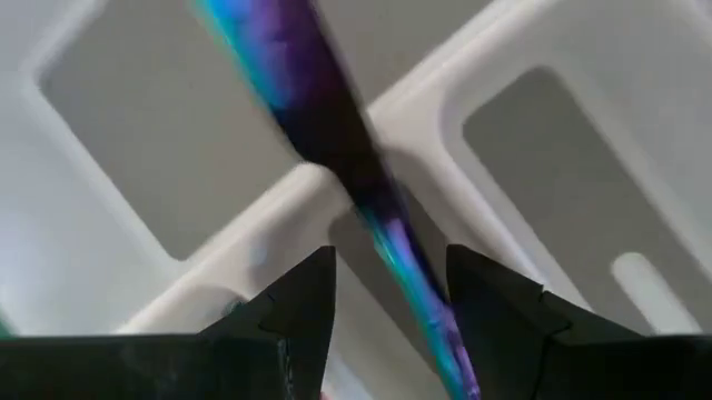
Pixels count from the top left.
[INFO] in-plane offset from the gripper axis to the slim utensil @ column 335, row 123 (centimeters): 2 left, 4 up
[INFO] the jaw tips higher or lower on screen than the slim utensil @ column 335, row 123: lower
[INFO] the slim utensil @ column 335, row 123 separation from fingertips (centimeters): 5
